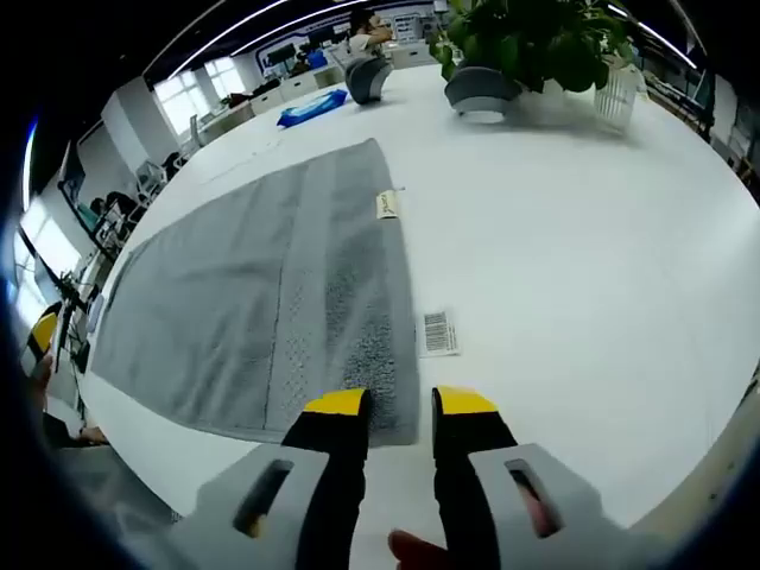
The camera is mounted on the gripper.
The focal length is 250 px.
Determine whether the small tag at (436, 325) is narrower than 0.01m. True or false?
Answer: False.
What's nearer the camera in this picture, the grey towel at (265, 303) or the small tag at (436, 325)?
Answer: small tag
